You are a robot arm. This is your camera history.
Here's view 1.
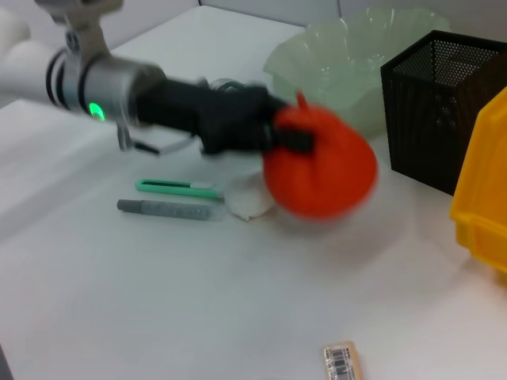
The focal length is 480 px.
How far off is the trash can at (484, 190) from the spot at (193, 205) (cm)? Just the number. 27.2
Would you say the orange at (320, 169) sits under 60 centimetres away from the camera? Yep
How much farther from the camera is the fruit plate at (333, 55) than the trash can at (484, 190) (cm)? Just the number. 31.2
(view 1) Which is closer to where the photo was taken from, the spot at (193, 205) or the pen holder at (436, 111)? pen holder at (436, 111)
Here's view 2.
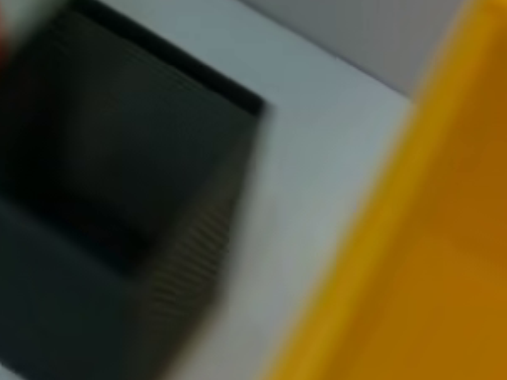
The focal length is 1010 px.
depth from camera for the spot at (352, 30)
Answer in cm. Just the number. 43.2
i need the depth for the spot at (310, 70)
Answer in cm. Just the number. 44.3
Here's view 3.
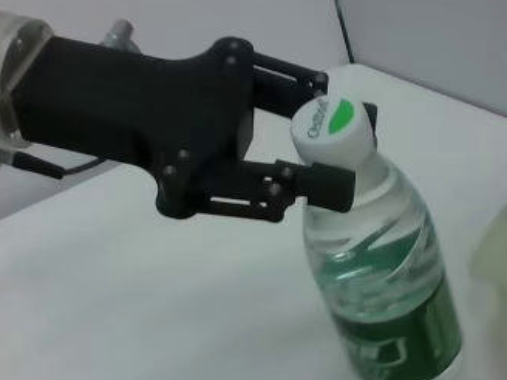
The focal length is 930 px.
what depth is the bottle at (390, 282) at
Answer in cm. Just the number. 42.0
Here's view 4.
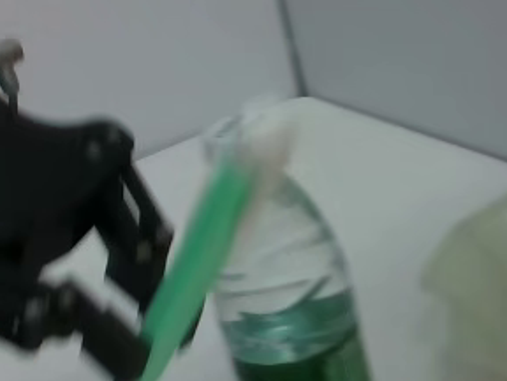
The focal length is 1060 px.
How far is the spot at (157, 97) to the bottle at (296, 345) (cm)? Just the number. 54.0
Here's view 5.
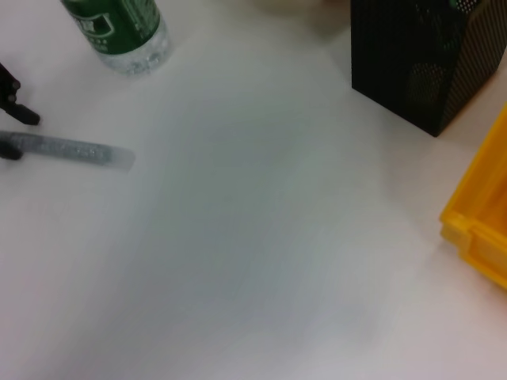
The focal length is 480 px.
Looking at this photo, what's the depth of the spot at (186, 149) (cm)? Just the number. 35.0
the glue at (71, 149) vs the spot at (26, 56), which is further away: spot at (26, 56)
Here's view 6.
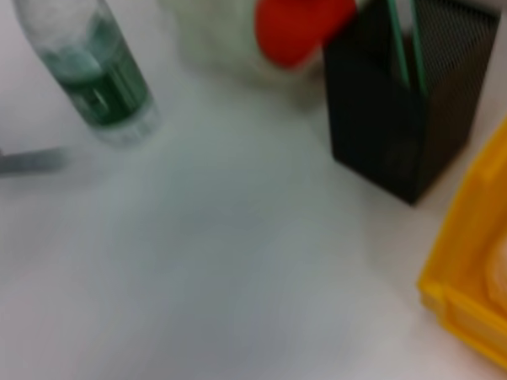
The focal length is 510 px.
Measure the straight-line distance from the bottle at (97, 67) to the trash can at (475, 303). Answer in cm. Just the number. 28.1
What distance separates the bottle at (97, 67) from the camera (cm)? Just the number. 35.9
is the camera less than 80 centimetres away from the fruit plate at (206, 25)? Yep
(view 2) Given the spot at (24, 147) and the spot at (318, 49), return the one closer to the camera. spot at (24, 147)
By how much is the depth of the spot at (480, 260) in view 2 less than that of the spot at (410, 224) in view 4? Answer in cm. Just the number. 31.2
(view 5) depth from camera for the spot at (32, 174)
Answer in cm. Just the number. 36.4
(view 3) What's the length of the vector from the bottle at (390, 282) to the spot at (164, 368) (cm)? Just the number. 21.7
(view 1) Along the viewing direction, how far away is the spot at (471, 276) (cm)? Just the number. 35.6
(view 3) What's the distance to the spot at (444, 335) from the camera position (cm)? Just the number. 45.1
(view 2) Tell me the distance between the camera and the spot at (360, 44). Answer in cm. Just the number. 43.5
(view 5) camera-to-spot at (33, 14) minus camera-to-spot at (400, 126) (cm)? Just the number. 11.6
